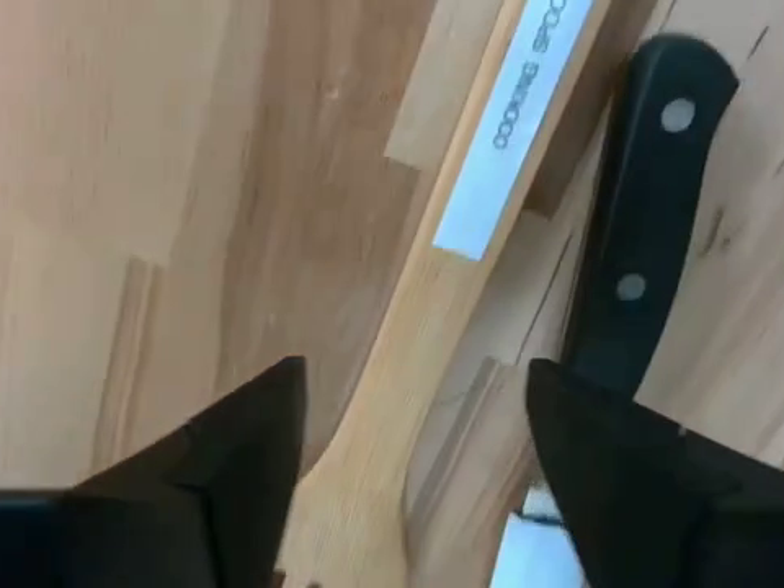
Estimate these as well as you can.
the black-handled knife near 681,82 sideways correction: 51 mm right
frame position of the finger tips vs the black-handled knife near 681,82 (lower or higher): lower
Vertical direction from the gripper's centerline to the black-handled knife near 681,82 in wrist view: up
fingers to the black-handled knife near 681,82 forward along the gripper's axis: 14 mm
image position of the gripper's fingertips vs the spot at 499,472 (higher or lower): higher
